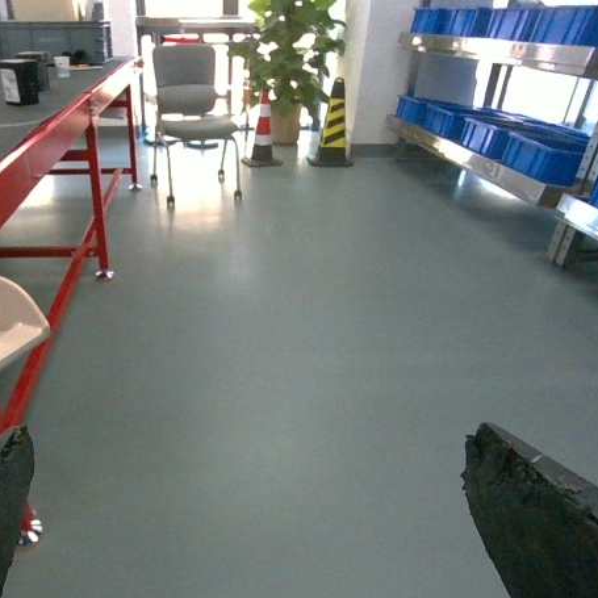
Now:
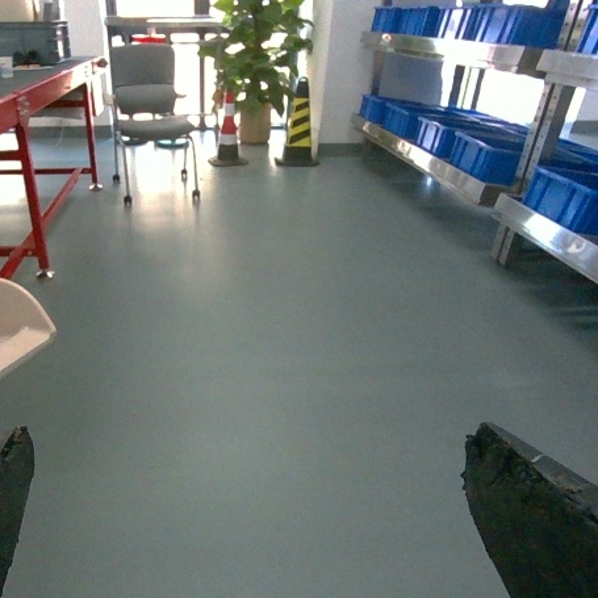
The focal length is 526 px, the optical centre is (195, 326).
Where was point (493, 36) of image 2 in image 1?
[556, 36]
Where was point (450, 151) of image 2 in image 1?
[502, 152]
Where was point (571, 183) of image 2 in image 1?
out of view
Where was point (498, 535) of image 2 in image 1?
on the gripper
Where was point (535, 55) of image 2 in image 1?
out of view
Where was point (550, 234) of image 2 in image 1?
out of view
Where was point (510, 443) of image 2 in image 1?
on the gripper
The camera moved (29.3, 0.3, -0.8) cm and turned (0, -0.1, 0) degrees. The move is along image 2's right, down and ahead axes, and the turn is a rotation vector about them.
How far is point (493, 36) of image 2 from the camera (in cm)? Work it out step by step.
Same point in image 1: (556, 36)
Lens distortion: small
Corrected for the turn = (556, 36) rotated by (0, 0.1, 0) degrees = (557, 36)
Shift in x = 557 - 493 = 64 px
Pixels from centre = 557 - 195 = 362 px
Depth = (focal length × move right - pixels from centre × move ahead) / shift = (526 × 29.3 - 362 × (-0.8)) / 64 = (15411.8 - (-289.6)) / 64 = 15701.4 / 64 = 245.3 cm
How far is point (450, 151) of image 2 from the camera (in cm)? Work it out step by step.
Same point in image 1: (502, 152)
Lens distortion: small
Corrected for the turn = (502, 152) rotated by (0, 0.1, 0) degrees = (503, 152)
Shift in x = 503 - 450 = 53 px
Pixels from centre = 503 - 195 = 308 px
Depth = (focal length × move right - pixels from centre × move ahead) / shift = (526 × 29.3 - 308 × (-0.8)) / 53 = (15411.8 - (-246.4)) / 53 = 15658.2 / 53 = 295.4 cm
